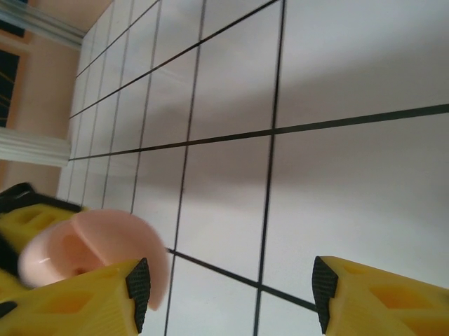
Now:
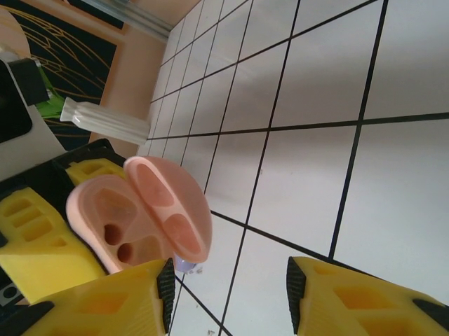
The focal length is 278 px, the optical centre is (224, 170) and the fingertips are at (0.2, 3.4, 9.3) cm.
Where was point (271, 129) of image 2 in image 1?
[189, 142]
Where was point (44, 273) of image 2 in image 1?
out of view
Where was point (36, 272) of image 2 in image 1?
out of view
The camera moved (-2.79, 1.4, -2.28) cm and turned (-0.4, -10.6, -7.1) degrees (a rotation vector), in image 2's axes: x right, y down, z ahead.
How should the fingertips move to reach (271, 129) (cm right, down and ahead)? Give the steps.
Match in image 1: (189, 142)
Lens distortion: small
Without the rotation = (189, 142) rotated by (0.4, 10.6, 7.1) degrees = (244, 139)
Disparity in x = 244 - 271 = -27 px
Pixels from centre = 244 - 224 = 20 px
Depth = (focal length * move right - pixels from centre * move ahead) / disparity = (278 * (-2.79) - 20 * (-2.28)) / (-27) = (-775.62 - (-45.6)) / (-27) = -730.02 / (-27) = 27.0 cm
Right of the camera = (x - centre x) * depth / focal length = (271 - 224) * 27.0 / 278 = 4.6 cm
Down from the camera = (y - centre y) * depth / focal length = (129 - 170) * 27.0 / 278 = -4.0 cm
Offset = (right, down, depth) - fingertips = (4.6, -4.0, 27.0) - (0.2, 3.4, 9.3) = (4.4, -7.4, 17.7) cm
Between the fingers? no
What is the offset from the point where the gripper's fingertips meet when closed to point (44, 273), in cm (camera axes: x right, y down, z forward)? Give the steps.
Match in image 1: out of view, so can't triangulate
Depth: about 10.1 cm
Right of the camera = (x - centre x) * depth / focal length = (44 - 224) * 10.1 / 278 = -6.5 cm
Down from the camera = (y - centre y) * depth / focal length = (273 - 170) * 10.1 / 278 = 3.7 cm
Offset = (right, down, depth) - fingertips = (-6.5, 3.7, 10.1) - (0.2, 3.4, 9.3) = (-6.7, 0.3, 0.8) cm
Between the fingers? no
